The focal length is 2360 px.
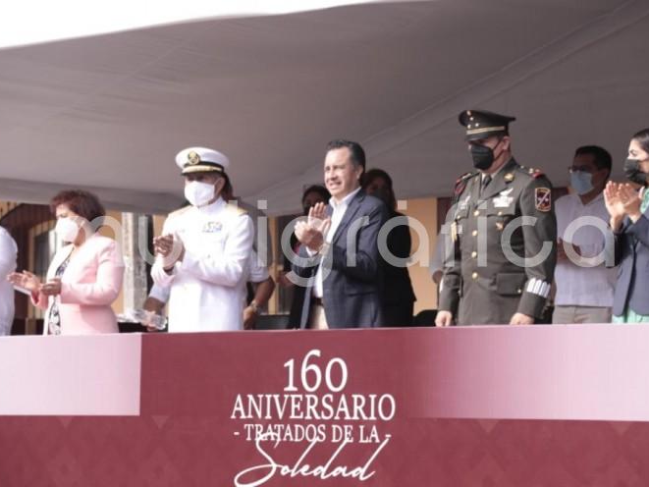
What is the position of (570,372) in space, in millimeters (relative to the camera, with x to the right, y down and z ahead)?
(743, 389, 7122)

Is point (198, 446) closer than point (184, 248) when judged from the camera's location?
Yes

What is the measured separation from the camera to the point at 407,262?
10.2 m

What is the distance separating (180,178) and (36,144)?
161 centimetres

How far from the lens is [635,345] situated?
6.92 metres

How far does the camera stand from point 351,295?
944 cm

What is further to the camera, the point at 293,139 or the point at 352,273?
the point at 293,139

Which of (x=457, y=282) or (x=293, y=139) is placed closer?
(x=457, y=282)

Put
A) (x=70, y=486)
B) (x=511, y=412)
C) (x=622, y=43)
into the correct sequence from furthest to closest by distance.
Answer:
(x=622, y=43) → (x=70, y=486) → (x=511, y=412)

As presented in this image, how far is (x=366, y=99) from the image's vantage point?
12.8 metres

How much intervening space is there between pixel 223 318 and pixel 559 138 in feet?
9.35

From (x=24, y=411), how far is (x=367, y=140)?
4.94 metres

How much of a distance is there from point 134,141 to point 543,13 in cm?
328

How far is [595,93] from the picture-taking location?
1174cm

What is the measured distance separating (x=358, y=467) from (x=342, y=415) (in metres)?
0.20

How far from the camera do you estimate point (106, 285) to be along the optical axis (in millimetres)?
10192

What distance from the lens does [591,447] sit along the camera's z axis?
22.9ft

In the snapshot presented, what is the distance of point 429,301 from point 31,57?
353 inches

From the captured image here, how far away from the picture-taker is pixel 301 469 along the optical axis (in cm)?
793

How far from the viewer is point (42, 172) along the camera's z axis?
46.7ft

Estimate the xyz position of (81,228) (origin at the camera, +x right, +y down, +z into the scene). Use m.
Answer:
(-1.11, -0.07, 10.75)

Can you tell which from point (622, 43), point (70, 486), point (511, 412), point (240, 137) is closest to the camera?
point (511, 412)

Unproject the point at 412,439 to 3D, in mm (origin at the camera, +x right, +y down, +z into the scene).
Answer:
(282, 625, 7542)
